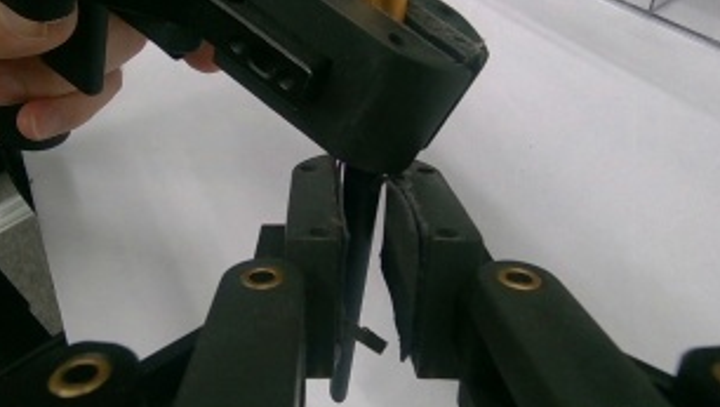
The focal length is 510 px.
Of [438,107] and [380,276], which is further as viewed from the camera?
[380,276]

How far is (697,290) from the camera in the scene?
0.588ft

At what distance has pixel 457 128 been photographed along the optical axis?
23.8 centimetres

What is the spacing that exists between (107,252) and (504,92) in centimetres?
20.0

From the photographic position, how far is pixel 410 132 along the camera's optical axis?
0.085 metres

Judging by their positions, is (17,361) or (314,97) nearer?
(314,97)

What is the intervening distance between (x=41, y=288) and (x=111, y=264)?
100.4cm

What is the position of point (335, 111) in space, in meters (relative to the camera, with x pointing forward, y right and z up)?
(0.084, -0.004, 0.015)

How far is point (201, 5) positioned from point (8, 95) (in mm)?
96

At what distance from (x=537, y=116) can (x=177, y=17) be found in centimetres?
18.6

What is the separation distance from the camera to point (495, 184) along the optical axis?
0.216 meters

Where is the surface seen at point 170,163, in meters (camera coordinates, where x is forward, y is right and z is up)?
(0.253, -0.096, 0.020)

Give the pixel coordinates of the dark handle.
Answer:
[351,259]

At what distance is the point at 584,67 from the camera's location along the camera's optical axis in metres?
0.249

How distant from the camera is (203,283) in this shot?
0.686 ft

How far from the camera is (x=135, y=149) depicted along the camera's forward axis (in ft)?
0.863

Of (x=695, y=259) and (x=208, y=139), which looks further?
(x=208, y=139)

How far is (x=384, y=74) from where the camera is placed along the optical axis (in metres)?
0.077
